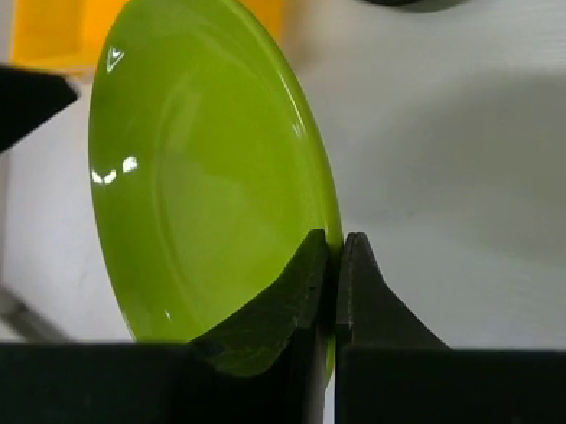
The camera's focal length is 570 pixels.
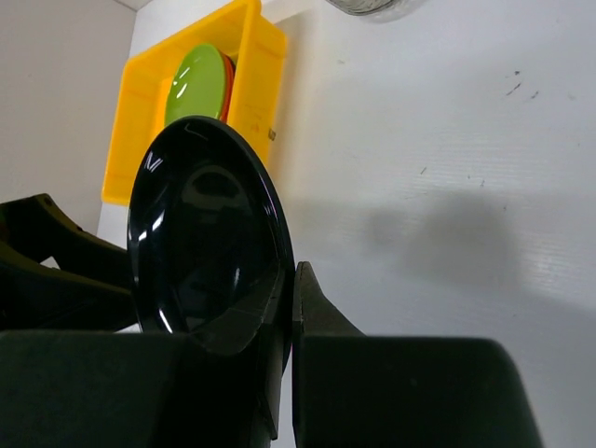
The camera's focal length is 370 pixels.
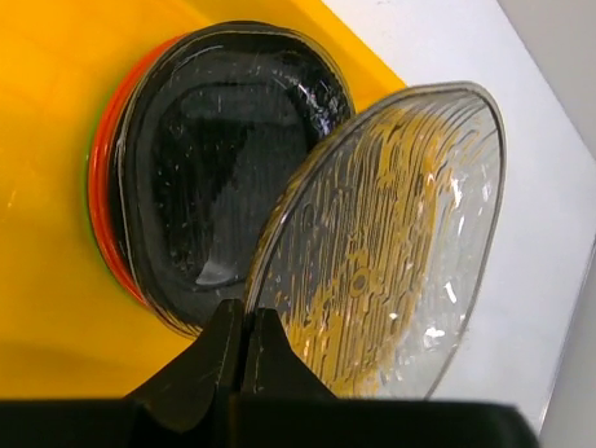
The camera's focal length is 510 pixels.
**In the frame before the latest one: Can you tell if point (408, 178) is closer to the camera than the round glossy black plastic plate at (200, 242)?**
No.

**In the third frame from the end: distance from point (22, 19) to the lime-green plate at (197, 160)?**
48.1 centimeters.

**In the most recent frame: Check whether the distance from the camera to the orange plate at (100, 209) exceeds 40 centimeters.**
No.

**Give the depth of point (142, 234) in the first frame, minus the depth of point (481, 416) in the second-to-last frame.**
21.5 centimeters.

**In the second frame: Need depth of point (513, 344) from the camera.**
22.7 centimeters.

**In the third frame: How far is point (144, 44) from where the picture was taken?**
25.3 centimeters.

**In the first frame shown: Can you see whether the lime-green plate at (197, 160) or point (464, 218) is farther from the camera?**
Point (464, 218).

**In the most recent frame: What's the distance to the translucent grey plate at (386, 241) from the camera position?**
20.0 centimeters.

